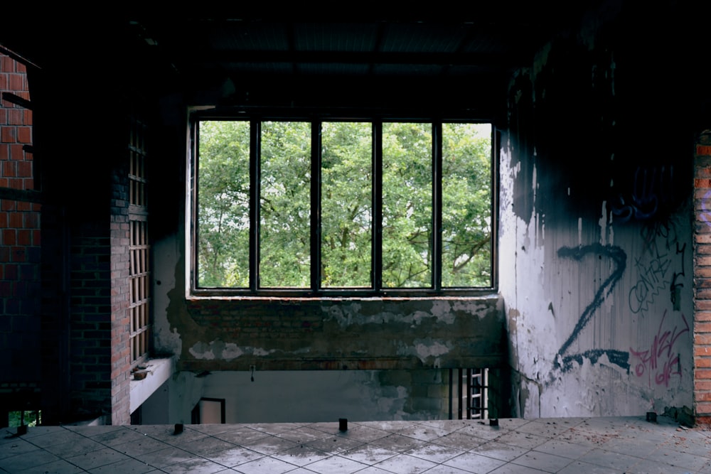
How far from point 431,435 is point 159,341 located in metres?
3.83

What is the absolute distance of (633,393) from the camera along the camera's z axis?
373 centimetres

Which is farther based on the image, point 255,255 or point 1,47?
point 255,255

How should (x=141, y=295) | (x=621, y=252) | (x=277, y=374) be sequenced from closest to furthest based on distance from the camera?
(x=621, y=252)
(x=141, y=295)
(x=277, y=374)

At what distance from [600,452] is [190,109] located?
5.32m

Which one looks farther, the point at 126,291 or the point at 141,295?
the point at 141,295

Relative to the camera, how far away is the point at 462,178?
6.34m

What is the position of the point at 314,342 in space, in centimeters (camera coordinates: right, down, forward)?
(-47, 123, 594)

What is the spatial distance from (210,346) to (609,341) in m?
4.13

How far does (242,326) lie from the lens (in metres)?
5.91

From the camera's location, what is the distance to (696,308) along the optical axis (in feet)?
10.4

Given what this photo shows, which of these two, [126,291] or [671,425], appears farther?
[126,291]

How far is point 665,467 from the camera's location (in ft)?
8.69

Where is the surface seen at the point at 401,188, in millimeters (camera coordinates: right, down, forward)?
(555, -585, 6203)

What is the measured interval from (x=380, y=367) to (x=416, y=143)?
8.96ft

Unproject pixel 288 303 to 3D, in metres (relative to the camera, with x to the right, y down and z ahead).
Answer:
(-0.77, 0.76, 5.89)

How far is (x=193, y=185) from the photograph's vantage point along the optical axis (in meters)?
6.11

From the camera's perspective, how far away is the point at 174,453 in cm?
293

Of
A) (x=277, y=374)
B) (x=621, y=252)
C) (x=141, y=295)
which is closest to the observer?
(x=621, y=252)

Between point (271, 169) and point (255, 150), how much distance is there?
0.30 metres

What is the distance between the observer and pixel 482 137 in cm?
638

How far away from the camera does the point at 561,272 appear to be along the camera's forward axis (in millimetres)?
4801

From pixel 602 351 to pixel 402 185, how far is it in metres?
2.96
